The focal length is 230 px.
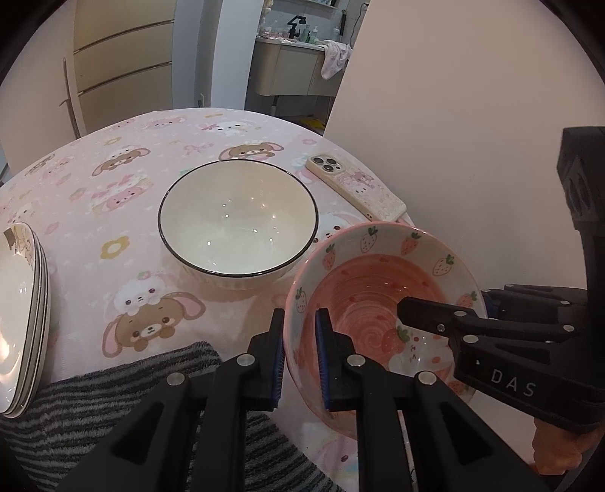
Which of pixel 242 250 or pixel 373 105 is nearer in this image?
pixel 242 250

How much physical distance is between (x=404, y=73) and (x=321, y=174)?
0.293 meters

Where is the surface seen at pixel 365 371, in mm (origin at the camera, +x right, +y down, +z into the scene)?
(22, 40, 71)

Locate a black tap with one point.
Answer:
[295,22]

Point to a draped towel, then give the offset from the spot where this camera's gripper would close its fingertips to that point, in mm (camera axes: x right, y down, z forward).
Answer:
(335, 56), offset (229, -1412, 1036)

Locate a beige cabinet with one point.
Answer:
[121,61]

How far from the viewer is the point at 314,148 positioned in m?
0.352

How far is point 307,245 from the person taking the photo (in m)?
0.152

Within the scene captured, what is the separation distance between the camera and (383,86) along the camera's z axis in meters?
0.361

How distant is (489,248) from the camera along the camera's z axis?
32.4 centimetres

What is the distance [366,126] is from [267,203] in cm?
37.9

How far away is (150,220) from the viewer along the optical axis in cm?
20.6

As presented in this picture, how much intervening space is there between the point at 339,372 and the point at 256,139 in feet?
1.161

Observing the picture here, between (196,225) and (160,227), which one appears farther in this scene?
(196,225)

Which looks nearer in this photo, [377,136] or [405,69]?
[405,69]

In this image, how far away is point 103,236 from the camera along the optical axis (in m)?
0.180

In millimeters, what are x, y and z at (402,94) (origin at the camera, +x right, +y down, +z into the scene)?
(195, -312, 339)

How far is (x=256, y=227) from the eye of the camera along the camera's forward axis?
222 mm

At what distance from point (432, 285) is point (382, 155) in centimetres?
40.0

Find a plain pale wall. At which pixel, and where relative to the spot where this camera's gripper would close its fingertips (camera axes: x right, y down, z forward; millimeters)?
[453,113], offset (262, -279, 150)

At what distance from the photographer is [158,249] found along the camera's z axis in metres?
0.191

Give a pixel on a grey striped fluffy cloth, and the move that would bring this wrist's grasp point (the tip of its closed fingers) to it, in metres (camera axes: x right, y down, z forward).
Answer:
[125, 382], offset (-0.120, 0.052, -0.025)
